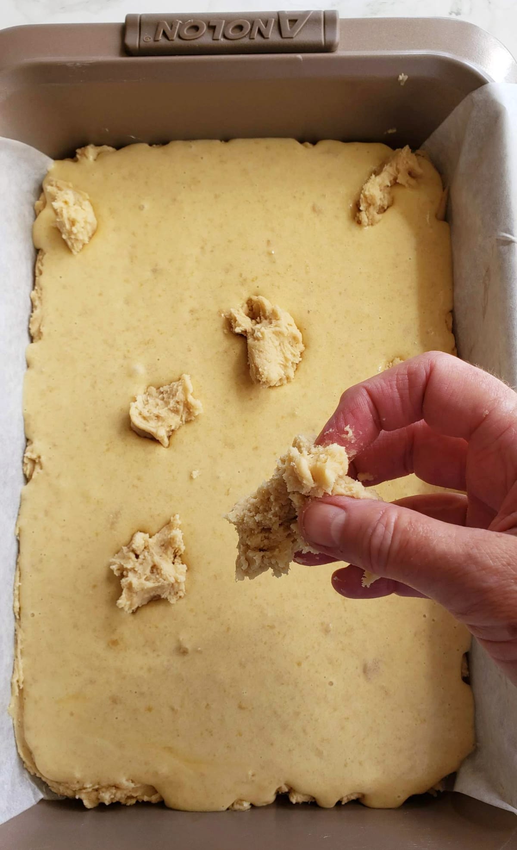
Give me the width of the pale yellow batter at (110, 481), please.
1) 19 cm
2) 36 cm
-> 1) 19 cm
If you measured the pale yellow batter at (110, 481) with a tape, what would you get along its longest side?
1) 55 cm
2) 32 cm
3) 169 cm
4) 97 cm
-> 2) 32 cm
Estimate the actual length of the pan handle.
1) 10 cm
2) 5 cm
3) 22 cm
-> 1) 10 cm
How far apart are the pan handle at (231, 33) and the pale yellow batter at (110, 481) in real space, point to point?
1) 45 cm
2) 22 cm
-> 2) 22 cm
